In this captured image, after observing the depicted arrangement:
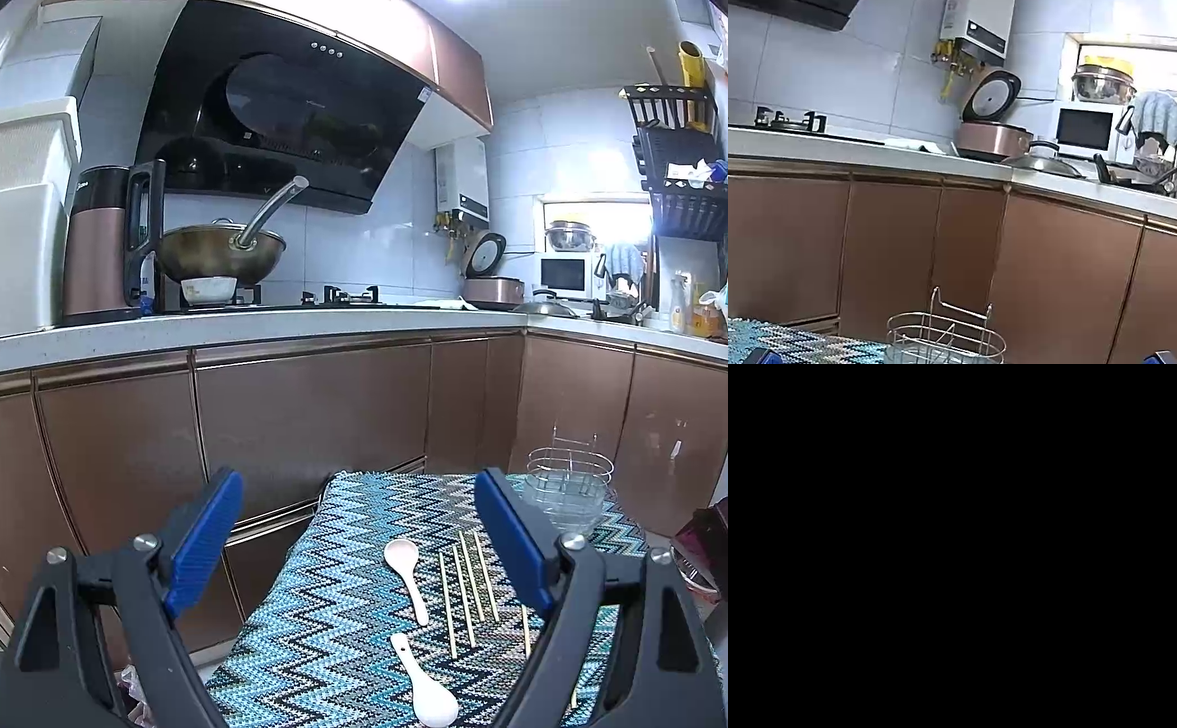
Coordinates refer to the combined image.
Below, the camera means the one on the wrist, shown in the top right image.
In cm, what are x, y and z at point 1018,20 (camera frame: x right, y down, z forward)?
(32.4, -81.8, 196.1)

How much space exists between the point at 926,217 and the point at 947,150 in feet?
2.82

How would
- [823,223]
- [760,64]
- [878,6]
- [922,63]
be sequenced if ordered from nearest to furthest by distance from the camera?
[823,223] → [760,64] → [878,6] → [922,63]

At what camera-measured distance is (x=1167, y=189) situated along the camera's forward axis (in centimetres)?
131.6

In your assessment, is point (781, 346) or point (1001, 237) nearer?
point (781, 346)

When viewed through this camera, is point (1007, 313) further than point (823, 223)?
Yes

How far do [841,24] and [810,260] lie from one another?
2.859 ft

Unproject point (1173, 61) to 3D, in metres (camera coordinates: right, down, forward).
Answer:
(0.951, -0.556, 1.584)

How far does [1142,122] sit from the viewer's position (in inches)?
52.37

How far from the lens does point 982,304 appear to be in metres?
1.30

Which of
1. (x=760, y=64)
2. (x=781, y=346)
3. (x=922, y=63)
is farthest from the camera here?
(x=922, y=63)

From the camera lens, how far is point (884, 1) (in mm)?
1494

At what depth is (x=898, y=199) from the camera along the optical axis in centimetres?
95.8

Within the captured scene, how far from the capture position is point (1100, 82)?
1673mm

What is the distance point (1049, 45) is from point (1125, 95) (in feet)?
1.46

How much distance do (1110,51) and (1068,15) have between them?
26.0 centimetres

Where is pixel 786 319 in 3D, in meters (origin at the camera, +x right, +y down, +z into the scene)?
(-0.340, 0.271, 0.764)

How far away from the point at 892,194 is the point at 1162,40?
1358 millimetres

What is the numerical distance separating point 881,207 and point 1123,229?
63.9 centimetres

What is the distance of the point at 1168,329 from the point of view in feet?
3.12

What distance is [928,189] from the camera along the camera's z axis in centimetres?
102.8

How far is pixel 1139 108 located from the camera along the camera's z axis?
4.365 ft

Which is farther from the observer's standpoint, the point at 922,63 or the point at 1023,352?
the point at 922,63
